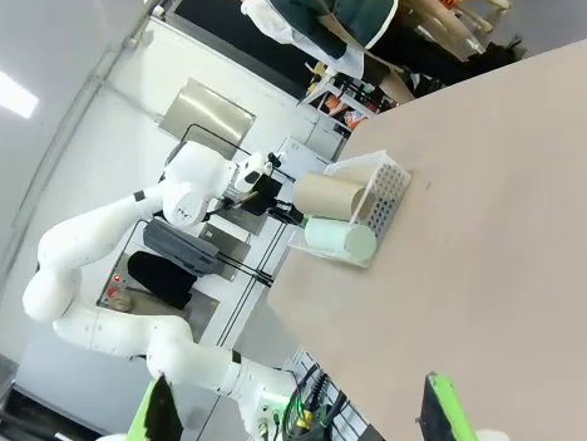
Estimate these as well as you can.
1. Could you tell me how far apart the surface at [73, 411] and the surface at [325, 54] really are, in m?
~3.688m.
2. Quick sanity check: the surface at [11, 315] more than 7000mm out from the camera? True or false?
False.
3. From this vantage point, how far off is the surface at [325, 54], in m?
~2.478m.
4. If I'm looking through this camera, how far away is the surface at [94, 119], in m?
~4.067m.
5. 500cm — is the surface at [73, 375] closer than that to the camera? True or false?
True.
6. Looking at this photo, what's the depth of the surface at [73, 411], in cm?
~364.7cm.
